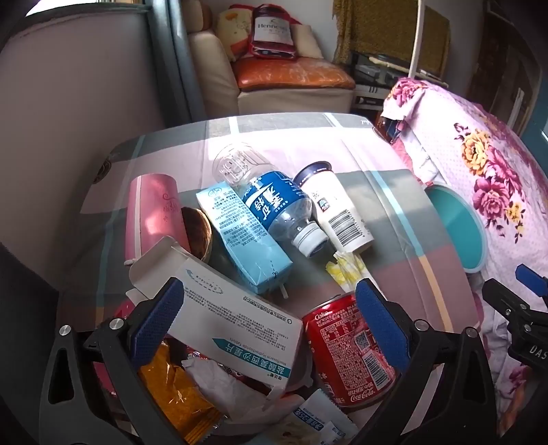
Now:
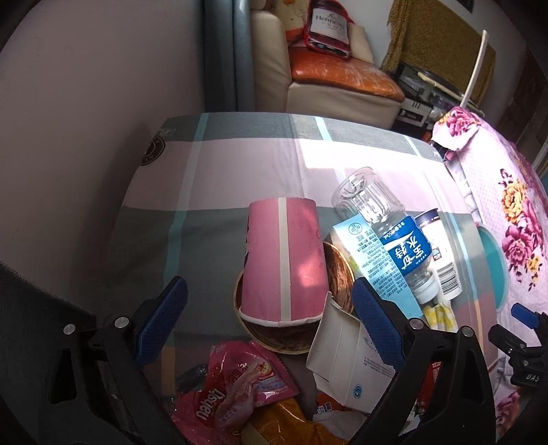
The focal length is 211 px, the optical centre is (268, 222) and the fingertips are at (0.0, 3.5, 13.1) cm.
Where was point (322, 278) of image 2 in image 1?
[167, 228]
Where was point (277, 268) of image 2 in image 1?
[133, 223]
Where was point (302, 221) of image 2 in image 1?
[150, 188]
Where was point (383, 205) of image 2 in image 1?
[243, 167]
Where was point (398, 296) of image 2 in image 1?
[256, 244]
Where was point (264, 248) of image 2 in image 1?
[130, 212]
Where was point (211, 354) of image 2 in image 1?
[120, 305]
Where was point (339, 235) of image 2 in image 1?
[199, 199]
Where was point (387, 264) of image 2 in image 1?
[243, 216]
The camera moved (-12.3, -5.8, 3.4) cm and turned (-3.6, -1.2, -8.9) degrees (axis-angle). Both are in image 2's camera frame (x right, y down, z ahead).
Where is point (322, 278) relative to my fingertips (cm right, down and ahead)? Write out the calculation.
Match in image 1: (167, 228)
Lens distortion: too large to triangulate
Estimated depth ≈ 13.9 cm
Right of the camera ≈ 3.8 cm
Down from the camera ≈ 3.8 cm
Offset = (right, down, depth) − fingertips = (3.8, 3.8, 13.9) − (0.0, 3.5, 13.1) = (3.8, 0.3, 0.8) cm
Between the fingers? maybe
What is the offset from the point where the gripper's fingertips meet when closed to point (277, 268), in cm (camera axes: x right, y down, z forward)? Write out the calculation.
Match in image 1: (133, 223)
Lens distortion: too large to triangulate
Estimated depth ≈ 13.3 cm
Right of the camera = (x − centre x) × depth ÷ focal length = (277 − 268) × 13.3 ÷ 211 = 0.6 cm
Down from the camera = (y − centre y) × depth ÷ focal length = (268 − 222) × 13.3 ÷ 211 = 2.9 cm
Offset = (right, down, depth) − fingertips = (0.6, 2.9, 13.3) − (0.0, 3.5, 13.1) = (0.6, -0.6, 0.2) cm
Between the fingers? yes
